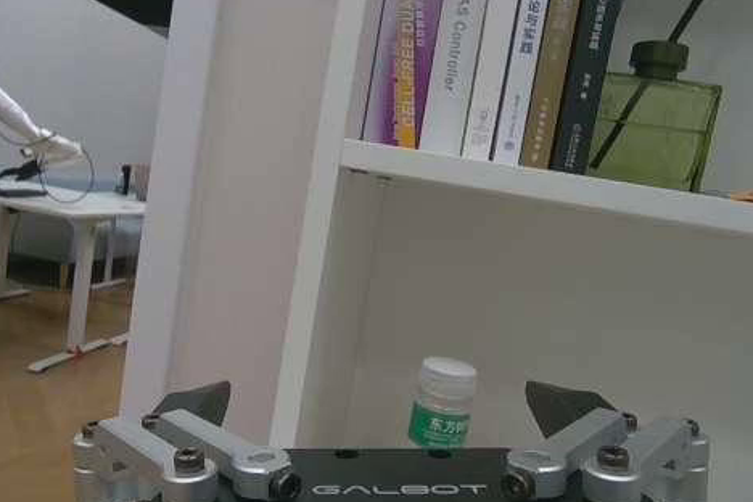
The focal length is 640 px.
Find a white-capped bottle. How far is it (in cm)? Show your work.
Location: (441, 403)
Edges: (416, 399), (470, 408)
Apparent size = √((470 - 416)² + (408 - 399)²) = 55 px
Actual size ≈ 3.7 cm
Distance from the camera = focal length · actual size / apparent size = 640 · 3.7 / 55 = 43.1 cm
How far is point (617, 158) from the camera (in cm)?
48.7
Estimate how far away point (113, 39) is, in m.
4.96
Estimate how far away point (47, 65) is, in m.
4.36
